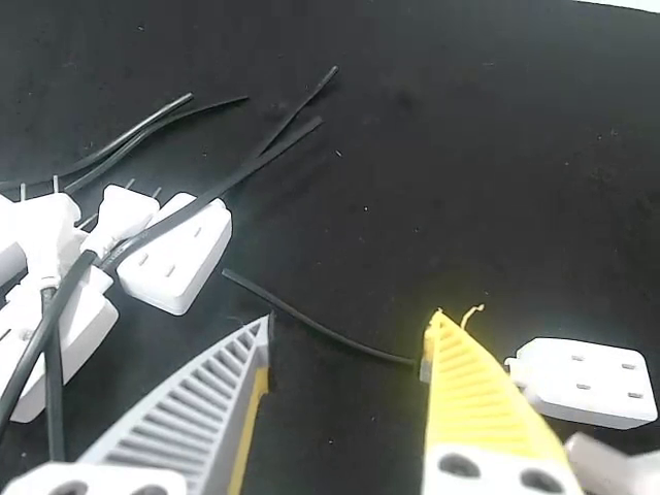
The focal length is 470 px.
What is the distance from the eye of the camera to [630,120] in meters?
0.33

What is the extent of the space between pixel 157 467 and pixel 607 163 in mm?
324

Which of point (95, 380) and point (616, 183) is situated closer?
point (95, 380)

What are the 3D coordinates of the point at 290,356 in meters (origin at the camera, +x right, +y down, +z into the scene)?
(-0.012, 0.049, 0.201)

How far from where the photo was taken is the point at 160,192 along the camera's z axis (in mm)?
237

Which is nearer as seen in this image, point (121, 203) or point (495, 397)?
point (495, 397)

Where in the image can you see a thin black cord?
(310,323)

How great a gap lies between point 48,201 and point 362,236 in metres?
0.14

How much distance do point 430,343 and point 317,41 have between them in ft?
0.90

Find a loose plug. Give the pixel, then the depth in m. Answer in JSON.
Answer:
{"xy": [122, 211], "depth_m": 0.201}

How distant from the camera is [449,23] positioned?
0.37 metres

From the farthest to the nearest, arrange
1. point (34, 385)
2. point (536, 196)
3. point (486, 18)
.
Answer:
1. point (486, 18)
2. point (536, 196)
3. point (34, 385)

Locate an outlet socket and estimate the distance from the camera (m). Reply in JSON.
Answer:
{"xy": [176, 253], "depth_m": 0.194}

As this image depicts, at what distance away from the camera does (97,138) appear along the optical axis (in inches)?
9.87

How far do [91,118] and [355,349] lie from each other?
18.8 cm

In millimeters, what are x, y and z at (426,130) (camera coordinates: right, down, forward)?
(68, -69, 295)

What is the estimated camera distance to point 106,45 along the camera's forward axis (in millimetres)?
294

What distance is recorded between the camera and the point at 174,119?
26.6 centimetres

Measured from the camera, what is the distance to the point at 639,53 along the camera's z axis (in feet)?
1.27

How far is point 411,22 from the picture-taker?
362 millimetres
